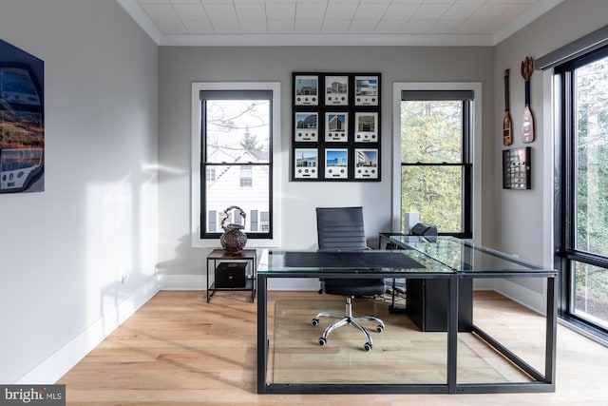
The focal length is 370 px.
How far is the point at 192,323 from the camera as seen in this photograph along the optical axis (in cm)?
332

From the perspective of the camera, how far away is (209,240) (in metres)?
4.34

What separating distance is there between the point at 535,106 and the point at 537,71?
1.10 feet

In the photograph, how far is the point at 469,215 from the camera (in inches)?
175

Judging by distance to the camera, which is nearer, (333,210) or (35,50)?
(35,50)

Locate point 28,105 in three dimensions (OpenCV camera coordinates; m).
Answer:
(-1.57, -0.56, 2.11)

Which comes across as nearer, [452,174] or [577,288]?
[577,288]

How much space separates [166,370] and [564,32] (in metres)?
4.21

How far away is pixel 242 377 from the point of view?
2383 mm

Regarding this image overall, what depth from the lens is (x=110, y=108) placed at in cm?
316

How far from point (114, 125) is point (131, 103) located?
47 centimetres

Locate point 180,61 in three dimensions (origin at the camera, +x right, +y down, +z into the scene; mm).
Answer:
(-1437, -1654, 4312)

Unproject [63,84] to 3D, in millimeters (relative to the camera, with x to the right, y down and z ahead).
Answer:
(-1622, -800, 2486)

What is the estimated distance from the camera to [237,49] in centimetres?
430

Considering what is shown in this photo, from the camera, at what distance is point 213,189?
4.41 meters

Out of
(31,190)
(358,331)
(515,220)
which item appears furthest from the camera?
(515,220)

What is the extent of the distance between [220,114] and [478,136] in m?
3.06

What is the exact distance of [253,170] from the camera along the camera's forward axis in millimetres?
4406

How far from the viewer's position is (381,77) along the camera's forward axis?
4.33 metres

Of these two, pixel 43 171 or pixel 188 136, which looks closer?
pixel 43 171

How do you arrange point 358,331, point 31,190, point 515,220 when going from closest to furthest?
point 31,190, point 358,331, point 515,220

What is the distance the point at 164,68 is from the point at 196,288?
2597 mm

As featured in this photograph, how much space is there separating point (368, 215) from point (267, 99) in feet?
5.95
